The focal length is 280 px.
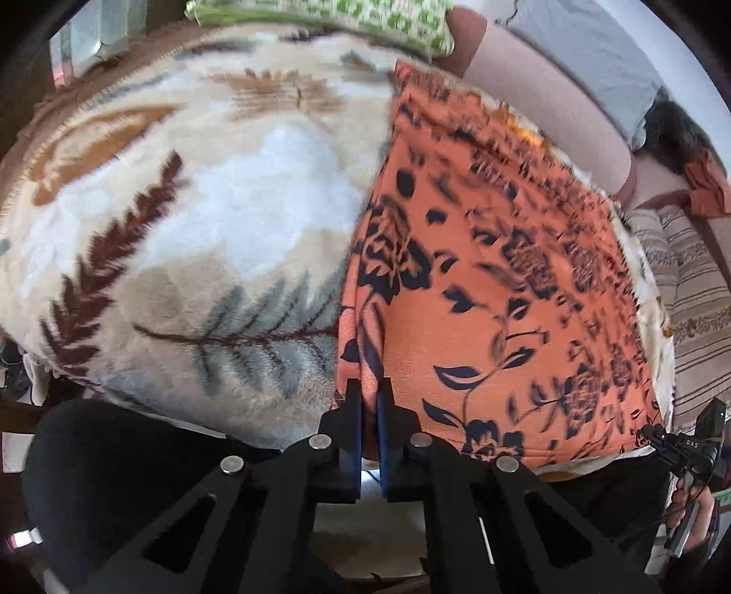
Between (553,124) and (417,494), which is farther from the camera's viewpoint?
(553,124)

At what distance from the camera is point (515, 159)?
277mm

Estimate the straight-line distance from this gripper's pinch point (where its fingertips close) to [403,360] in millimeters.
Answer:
24

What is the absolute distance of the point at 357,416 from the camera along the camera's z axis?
0.087 metres

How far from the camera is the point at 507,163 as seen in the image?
266 mm

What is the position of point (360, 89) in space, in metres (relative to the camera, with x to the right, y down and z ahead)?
(-0.004, -0.233, 0.226)

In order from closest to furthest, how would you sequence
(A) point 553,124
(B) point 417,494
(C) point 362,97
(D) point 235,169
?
(B) point 417,494 < (D) point 235,169 < (C) point 362,97 < (A) point 553,124

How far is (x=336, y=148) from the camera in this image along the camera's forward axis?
0.158 metres

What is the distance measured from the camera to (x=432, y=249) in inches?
6.58

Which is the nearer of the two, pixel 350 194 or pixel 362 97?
pixel 350 194

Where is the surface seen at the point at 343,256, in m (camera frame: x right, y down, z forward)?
(-0.011, -0.029, 0.141)

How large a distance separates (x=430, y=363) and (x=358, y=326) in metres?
0.046

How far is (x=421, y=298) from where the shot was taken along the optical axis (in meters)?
0.153

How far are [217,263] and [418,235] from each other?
0.116 meters

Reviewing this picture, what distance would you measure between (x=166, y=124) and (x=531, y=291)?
0.987ft

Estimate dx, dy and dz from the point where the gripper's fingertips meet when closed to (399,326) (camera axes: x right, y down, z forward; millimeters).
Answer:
(18, -28, 12)

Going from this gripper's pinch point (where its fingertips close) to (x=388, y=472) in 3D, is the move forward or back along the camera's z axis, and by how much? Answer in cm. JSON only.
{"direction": "back", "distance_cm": 6.5}

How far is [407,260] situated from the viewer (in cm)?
15.8

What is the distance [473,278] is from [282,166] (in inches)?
5.28

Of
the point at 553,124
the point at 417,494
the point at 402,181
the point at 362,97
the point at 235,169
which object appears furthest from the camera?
the point at 553,124

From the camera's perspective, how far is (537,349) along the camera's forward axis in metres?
0.168

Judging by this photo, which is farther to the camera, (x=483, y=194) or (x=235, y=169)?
(x=483, y=194)

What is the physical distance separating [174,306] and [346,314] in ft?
0.263

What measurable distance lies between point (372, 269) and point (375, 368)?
4.9 centimetres

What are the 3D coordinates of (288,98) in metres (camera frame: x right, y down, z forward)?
(-0.061, -0.172, 0.171)

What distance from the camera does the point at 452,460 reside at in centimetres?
6.4

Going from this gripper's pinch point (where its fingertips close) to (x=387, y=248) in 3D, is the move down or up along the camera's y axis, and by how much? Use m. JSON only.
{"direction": "up", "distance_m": 0.068}
